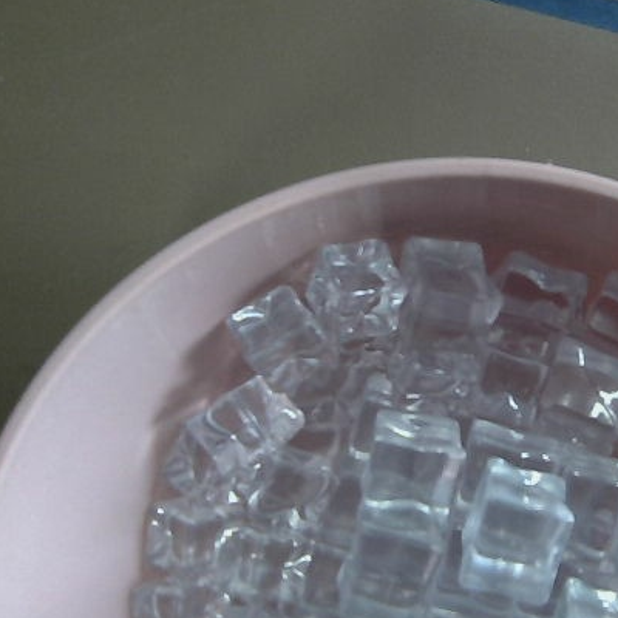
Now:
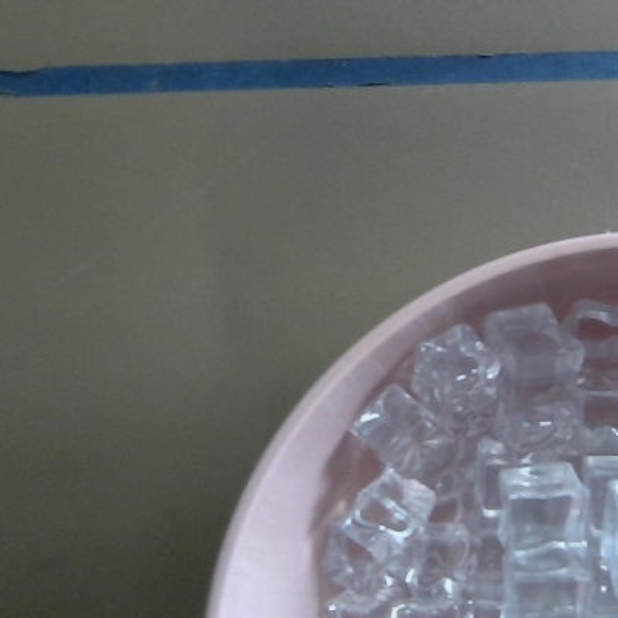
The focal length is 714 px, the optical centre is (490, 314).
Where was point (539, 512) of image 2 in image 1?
[409, 464]
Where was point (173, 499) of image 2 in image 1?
[36, 356]
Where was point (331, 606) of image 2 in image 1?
[160, 508]
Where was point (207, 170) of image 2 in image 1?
[162, 10]
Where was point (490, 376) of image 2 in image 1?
[393, 303]
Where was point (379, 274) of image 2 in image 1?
[319, 174]
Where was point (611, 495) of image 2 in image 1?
[487, 471]
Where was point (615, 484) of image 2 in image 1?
[495, 462]
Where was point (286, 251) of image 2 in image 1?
[225, 121]
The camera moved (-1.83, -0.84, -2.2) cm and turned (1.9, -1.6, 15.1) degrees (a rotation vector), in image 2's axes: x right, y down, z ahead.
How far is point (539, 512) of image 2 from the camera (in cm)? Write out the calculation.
Same point in image 1: (409, 464)
Lens distortion: small
Without the rotation = (409, 464) rotated by (-1.9, 1.6, -15.1) degrees = (474, 502)
Shift in x = 474 - 539 = -65 px
Pixels from centre = 474 - 490 = -16 px
Depth = (focal length · move right - pixels from centre · move ahead) / shift = (714 · (-1.83) - (-16) · (-2.2)) / (-65) = (-1306.62 - 35.2) / (-65) = -1341.82 / (-65) = 20.6 cm
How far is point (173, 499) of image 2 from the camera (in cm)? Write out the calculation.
Same point in image 1: (36, 356)
Lens distortion: small
Without the rotation = (36, 356) rotated by (-1.9, 1.6, -15.1) degrees = (90, 492)
Shift in x = 90 - 173 = -83 px
Pixels from centre = 90 - 490 = -400 px
Depth = (focal length · move right - pixels from centre · move ahead) / shift = (714 · (-1.83) - (-400) · (-2.2)) / (-83) = (-1306.62 - 880) / (-83) = -2186.62 / (-83) = 26.3 cm
